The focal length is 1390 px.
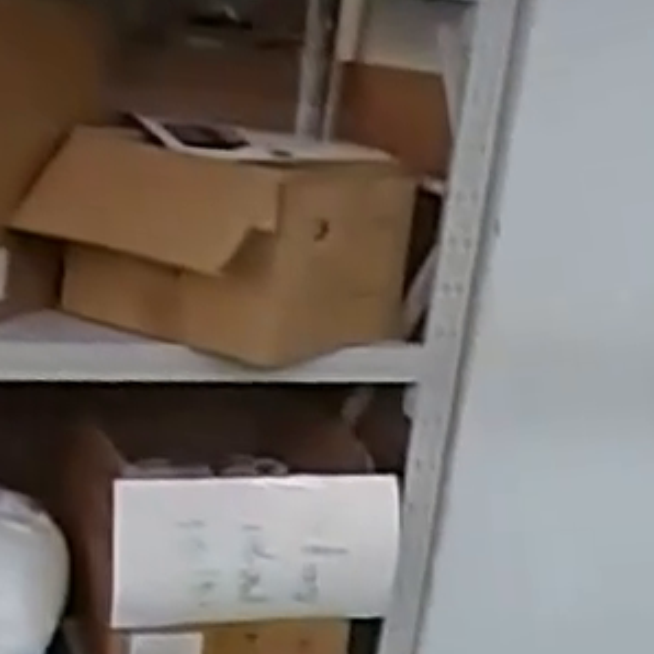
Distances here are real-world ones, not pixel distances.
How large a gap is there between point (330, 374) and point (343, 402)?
17.7 centimetres

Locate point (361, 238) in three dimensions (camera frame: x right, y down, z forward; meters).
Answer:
(0.042, -0.110, 1.753)

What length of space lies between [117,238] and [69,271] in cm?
10.0

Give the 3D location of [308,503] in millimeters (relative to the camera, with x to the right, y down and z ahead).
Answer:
(-23, 214, 1678)

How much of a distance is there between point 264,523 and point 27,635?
0.32m

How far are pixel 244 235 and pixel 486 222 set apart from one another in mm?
337

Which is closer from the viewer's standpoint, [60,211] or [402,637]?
[60,211]

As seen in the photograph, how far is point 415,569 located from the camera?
1.80 m

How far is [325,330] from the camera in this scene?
66.75 inches

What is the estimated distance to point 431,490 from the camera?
70.45 inches

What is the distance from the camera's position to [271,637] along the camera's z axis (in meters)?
1.71

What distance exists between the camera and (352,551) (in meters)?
1.69

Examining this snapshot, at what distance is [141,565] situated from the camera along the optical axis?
63.99 inches

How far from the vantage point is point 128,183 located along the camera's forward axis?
151.9 centimetres

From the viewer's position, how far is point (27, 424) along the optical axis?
1698 mm

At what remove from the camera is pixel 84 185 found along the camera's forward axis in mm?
1503

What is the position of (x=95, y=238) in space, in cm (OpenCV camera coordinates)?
(-25.0, -9.6, 150.5)

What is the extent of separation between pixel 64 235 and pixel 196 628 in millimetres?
514

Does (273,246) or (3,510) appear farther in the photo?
(3,510)

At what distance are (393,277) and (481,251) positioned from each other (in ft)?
0.43

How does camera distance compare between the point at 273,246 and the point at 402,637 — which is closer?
the point at 273,246
